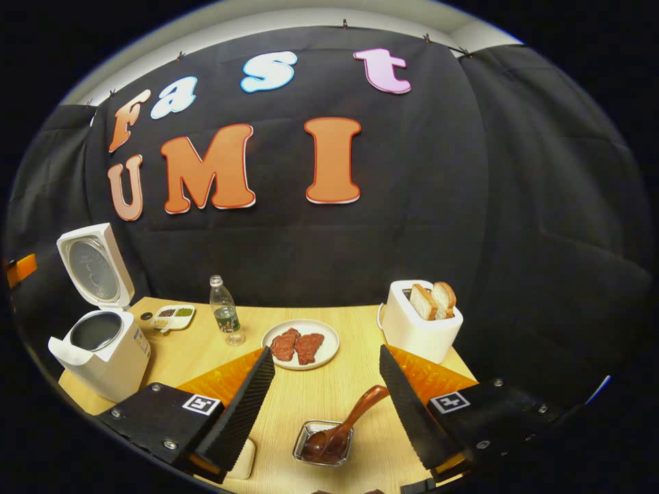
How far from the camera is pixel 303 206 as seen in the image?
2.096ft

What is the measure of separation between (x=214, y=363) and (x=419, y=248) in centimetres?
72.6

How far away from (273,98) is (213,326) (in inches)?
32.59

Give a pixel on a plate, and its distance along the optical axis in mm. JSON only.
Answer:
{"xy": [328, 347], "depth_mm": 502}

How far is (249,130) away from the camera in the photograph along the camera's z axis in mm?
538

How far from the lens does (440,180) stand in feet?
2.020

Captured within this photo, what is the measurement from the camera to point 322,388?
374 millimetres

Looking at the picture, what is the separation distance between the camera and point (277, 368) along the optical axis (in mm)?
434

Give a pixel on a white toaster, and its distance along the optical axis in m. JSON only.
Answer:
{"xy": [421, 329], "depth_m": 0.366}

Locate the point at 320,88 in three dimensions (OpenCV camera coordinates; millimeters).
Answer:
(-25, -551, 508)

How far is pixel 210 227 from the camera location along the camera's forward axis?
643mm

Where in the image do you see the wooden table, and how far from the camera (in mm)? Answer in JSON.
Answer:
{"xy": [303, 398], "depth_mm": 345}

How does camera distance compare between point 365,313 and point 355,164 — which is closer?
point 355,164

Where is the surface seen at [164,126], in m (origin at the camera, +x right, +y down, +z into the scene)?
(-0.578, -0.489, 0.492)

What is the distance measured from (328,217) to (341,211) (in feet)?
0.146

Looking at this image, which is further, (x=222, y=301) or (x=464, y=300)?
(x=464, y=300)

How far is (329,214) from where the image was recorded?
0.650 meters

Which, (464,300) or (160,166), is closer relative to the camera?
(160,166)

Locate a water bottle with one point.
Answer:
[224,310]

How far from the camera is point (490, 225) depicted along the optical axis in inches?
24.50

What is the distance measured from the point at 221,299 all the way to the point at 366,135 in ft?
2.116
